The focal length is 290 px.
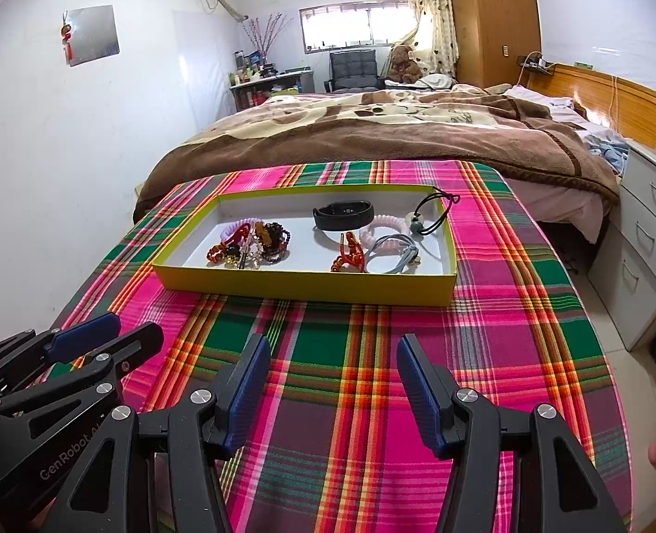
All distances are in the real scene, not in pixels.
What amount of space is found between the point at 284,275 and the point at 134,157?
1.759 m

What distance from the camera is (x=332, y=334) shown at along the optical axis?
205 mm

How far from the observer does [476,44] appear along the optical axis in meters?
1.469

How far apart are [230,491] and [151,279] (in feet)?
0.826

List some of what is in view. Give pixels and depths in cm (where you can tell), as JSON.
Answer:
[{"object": "black wristband", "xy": [343, 215]}, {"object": "red bracelet", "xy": [353, 254]}, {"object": "black cord necklace", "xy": [435, 215]}, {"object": "shallow yellow-rimmed tray", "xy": [305, 287], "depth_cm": 22.0}]

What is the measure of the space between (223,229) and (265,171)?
0.605 feet

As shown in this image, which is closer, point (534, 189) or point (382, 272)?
point (382, 272)

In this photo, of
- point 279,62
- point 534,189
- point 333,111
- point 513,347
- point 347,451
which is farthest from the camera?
point 279,62

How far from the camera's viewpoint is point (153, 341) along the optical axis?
13.2 cm

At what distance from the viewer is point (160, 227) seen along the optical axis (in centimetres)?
38.7

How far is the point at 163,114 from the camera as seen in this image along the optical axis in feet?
5.028

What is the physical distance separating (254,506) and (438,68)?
10.238ft

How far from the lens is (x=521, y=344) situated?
0.549ft

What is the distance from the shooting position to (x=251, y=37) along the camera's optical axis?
7.250 ft

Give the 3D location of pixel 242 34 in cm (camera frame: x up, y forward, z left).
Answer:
(248.2, 218.0, 91.6)

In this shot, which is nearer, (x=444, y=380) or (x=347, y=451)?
(x=444, y=380)

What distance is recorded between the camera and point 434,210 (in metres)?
0.292

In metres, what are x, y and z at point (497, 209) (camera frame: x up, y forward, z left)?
(0.071, 0.303, -0.209)
